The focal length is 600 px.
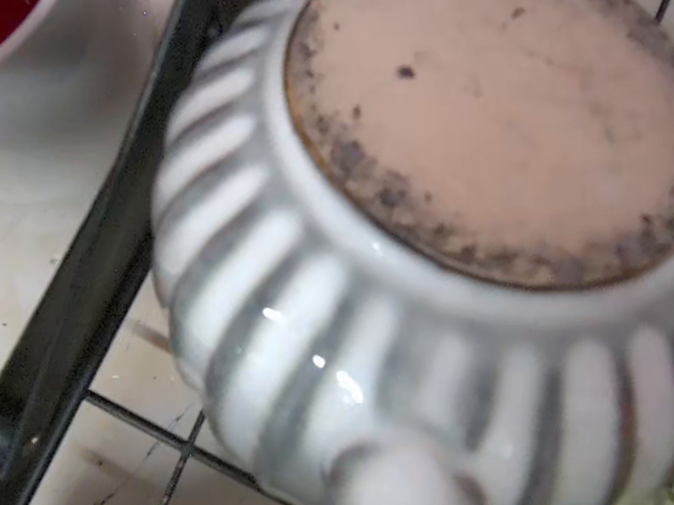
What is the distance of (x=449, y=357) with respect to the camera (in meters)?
0.07

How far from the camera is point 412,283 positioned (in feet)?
0.23

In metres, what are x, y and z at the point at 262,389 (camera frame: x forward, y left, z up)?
(0.072, 0.009, -0.016)

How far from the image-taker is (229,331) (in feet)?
0.24

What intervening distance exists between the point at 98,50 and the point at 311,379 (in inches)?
3.86

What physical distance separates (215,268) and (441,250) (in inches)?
1.11

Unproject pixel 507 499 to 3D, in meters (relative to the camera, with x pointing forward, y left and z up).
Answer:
(0.072, -0.020, -0.028)

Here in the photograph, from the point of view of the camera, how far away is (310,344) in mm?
72

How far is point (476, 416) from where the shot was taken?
7.1cm

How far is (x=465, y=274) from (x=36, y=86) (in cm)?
10.0

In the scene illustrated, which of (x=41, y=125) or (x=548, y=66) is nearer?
(x=548, y=66)

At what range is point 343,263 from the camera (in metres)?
0.07

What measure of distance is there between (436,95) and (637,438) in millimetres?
48

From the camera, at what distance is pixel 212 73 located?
0.09 metres

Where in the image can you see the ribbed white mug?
(457,213)

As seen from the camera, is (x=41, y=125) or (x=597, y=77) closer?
(x=597, y=77)

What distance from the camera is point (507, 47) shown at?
0.273 feet
